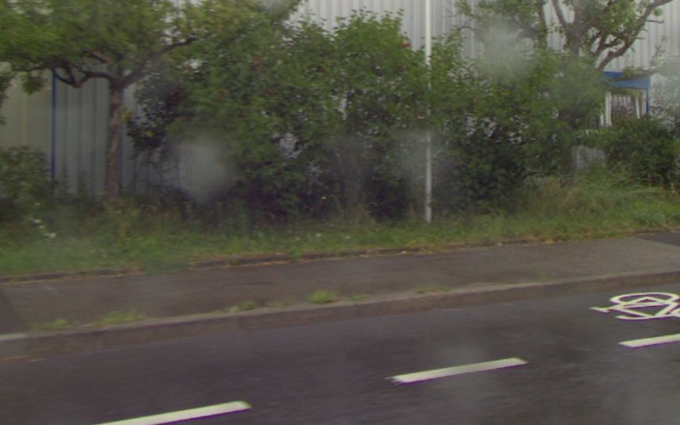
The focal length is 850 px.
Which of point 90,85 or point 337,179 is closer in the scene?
point 337,179

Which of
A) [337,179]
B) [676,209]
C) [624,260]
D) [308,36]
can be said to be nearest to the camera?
[624,260]

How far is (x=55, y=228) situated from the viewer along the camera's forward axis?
937 centimetres

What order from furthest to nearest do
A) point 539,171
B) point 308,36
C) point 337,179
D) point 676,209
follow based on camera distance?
point 539,171 > point 676,209 > point 337,179 > point 308,36

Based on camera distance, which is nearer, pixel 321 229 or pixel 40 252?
pixel 40 252

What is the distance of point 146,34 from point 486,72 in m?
4.24

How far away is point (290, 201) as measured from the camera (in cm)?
1037

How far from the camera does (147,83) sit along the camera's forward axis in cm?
1133

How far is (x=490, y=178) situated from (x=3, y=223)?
246 inches

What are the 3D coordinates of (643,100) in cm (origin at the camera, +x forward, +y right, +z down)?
(1741, 611, -220)

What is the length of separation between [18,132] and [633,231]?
8620 mm

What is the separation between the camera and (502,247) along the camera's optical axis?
943 cm

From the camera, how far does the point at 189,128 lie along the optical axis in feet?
30.0

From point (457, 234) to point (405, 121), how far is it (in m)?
1.46

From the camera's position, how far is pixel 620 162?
1479 cm

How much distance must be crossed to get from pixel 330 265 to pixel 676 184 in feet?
28.7

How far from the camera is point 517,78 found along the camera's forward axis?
1141cm

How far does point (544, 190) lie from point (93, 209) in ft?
21.1

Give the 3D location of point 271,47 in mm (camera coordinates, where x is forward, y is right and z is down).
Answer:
(9384, -781, -1780)

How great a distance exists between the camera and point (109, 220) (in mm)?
9442

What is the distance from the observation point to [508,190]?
12903mm

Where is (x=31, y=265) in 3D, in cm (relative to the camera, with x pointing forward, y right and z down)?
(745, -274, 45)

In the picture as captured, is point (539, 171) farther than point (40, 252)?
Yes
